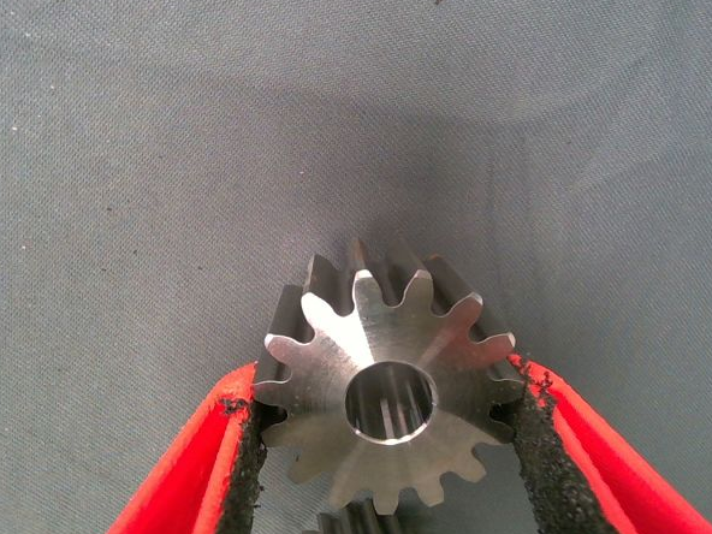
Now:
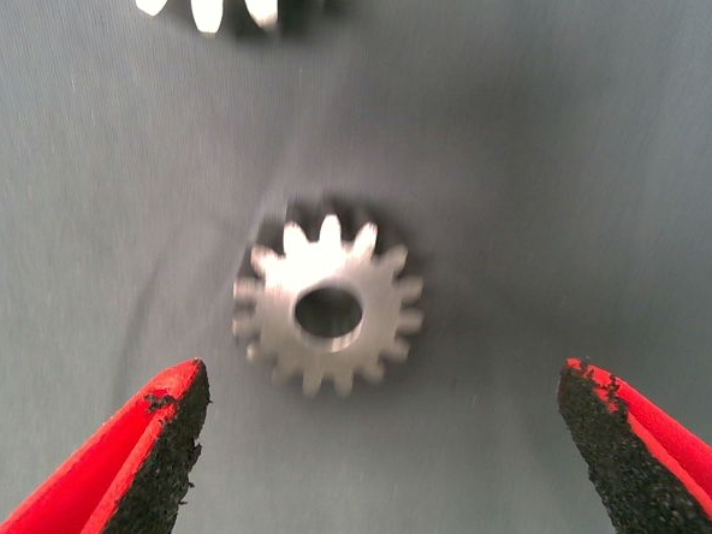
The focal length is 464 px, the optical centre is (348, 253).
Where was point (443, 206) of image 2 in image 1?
[441, 511]
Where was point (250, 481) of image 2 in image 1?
out of view
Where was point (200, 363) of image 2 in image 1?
on the gripper
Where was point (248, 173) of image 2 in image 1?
[306, 486]
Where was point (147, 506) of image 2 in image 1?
on the gripper
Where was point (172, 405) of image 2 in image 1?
on the gripper
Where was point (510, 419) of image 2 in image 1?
out of view
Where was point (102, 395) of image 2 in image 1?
out of view
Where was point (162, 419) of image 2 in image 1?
on the gripper
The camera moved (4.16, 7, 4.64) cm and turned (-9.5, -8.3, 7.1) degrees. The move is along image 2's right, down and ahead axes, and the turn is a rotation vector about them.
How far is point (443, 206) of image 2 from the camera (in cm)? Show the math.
Match in image 1: (441, 511)
Lens distortion: small
Without the rotation = (441, 511) rotated by (9.5, 8.3, -7.1) degrees = (530, 410)
Shift in y = 410 − 206 = 204 px
Pixels from centre = 410 − 253 = 157 px
Depth = (focal length × move down − pixels from centre × move ahead) ÷ shift = (464 × 7 − 157 × 4.64) ÷ 204 = (3248 − 728.48) ÷ 204 = 2519.52 ÷ 204 = 12.4 cm
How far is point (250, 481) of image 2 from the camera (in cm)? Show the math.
Match in image 1: out of view, so can't triangulate
Depth by eye ≈ 14.8 cm
